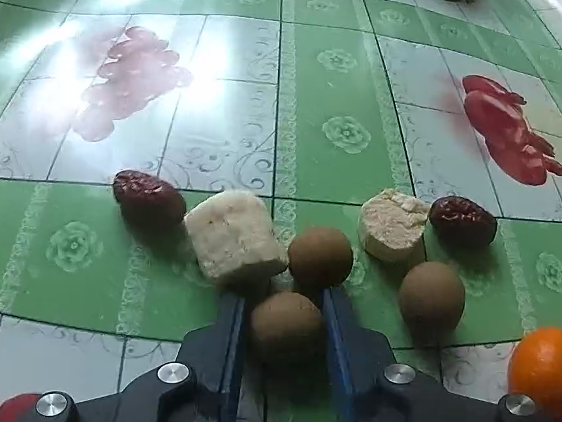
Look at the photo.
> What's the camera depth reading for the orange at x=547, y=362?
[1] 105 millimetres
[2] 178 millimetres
[1]
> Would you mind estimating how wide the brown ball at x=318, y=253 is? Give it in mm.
21 millimetres
